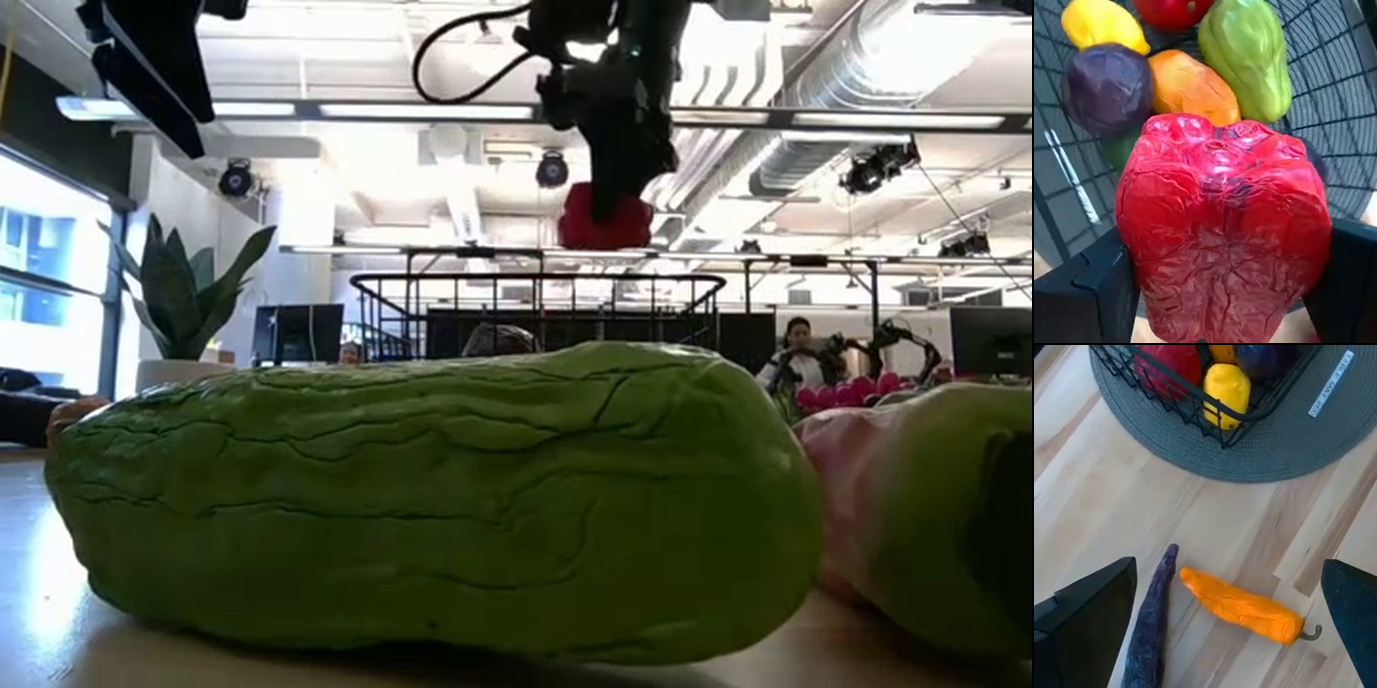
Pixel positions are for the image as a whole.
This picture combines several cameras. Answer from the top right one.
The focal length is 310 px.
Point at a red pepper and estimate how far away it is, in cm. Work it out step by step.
Pixel: (1225, 219)
Opposite edges: (1118, 228), (1331, 228)
Size in pixels = 1331 - 1118 = 213 px
True size ≈ 5.2 cm
Depth = focal length * true size / size in pixels = 310 * 5.2 / 213 = 7.6 cm
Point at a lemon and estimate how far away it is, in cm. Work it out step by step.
Pixel: (1103, 24)
Opposite edges: (1061, 22), (1142, 28)
Size in pixels = sqrt((1142 - 1061)^2 + (28 - 22)^2) = 81 px
True size ≈ 6.4 cm
Depth = focal length * true size / size in pixels = 310 * 6.4 / 81 = 24.5 cm
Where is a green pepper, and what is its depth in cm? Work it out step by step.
Pixel: (1248, 57)
Opposite edges: (1208, 65), (1287, 56)
Size in pixels = sqrt((1287 - 1208)^2 + (65 - 56)^2) = 80 px
True size ≈ 6.3 cm
Depth = focal length * true size / size in pixels = 310 * 6.3 / 80 = 24.4 cm
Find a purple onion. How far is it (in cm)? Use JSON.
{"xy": [1107, 88], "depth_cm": 20.4}
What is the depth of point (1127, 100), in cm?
21.0
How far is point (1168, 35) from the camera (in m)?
0.282
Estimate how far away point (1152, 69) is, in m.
0.228
